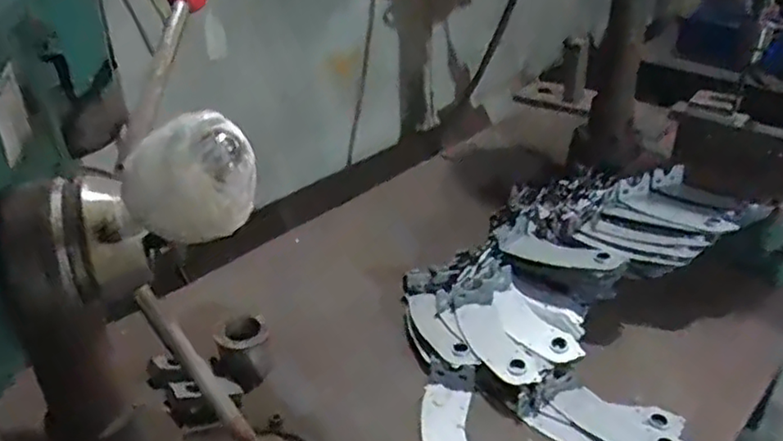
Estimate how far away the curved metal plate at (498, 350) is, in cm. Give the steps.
Edges: (466, 305), (525, 384)
Real span ≈ 13.8 cm
Apparent span = √((525 - 466)² + (384 - 305)²) = 99 px
Focal length ≈ 660 px
Distance = focal length × real span / apparent span = 660 × 13.8 / 99 = 92.0 cm
